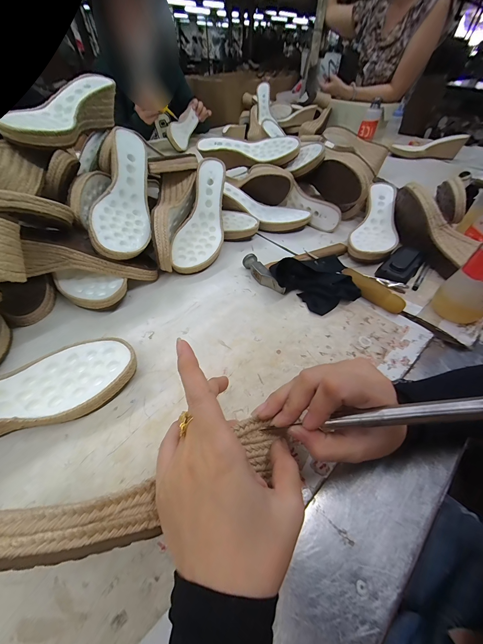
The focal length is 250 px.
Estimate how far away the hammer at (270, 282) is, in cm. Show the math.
Opposite edges: (242, 262), (346, 251)
Actual size across the view: about 19.2 cm
Size in pixels = sqrt((346 - 242)^2 + (262 - 251)^2) = 105 px
Depth = focal length * actual size / size in pixels = 250 * 19.2 / 105 = 45.7 cm
